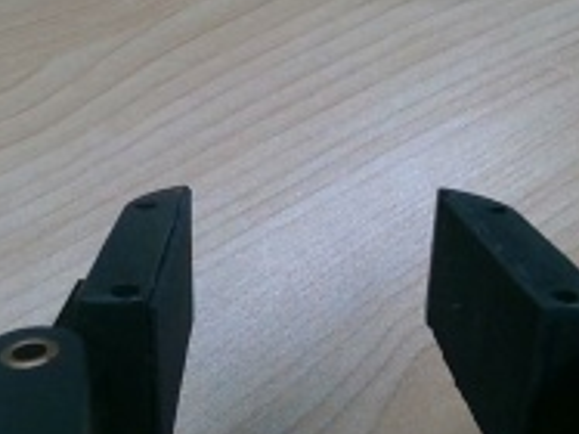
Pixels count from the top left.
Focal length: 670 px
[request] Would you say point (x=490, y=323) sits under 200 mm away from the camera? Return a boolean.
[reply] True
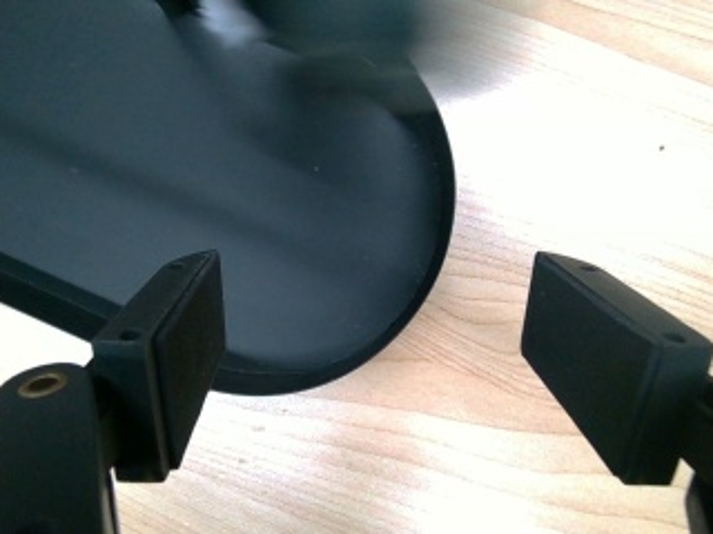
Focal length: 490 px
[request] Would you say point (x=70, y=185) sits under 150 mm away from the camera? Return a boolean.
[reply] False
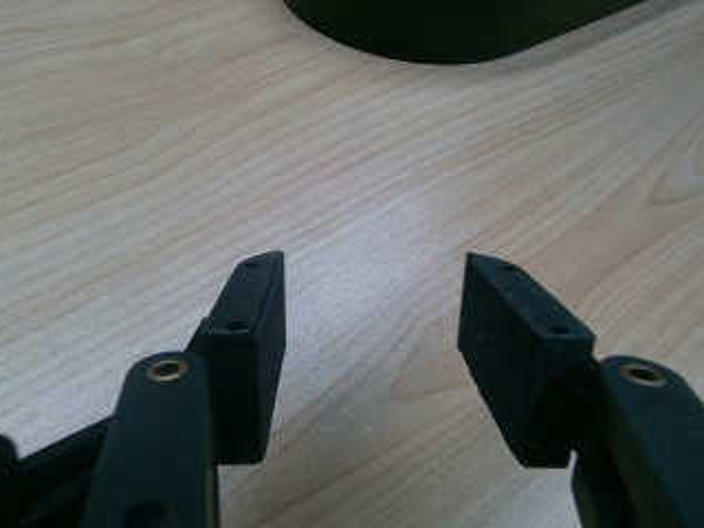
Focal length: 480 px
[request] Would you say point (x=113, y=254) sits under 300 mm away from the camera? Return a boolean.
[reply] True
